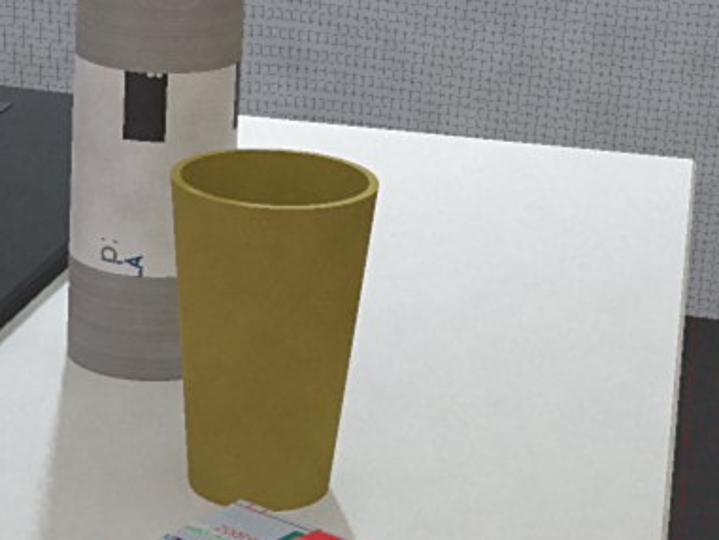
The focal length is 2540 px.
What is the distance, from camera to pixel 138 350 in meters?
0.91

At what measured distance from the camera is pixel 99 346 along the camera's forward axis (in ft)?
3.01

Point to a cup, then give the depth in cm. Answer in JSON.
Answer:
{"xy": [267, 316], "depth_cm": 78.8}

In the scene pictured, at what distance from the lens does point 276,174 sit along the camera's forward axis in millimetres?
835

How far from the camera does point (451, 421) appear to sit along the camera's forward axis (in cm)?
90.0

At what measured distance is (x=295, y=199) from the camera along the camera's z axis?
2.744ft

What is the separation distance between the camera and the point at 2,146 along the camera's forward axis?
1.15 metres

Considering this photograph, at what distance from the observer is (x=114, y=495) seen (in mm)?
821

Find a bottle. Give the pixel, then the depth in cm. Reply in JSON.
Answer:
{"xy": [150, 61], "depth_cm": 88.0}
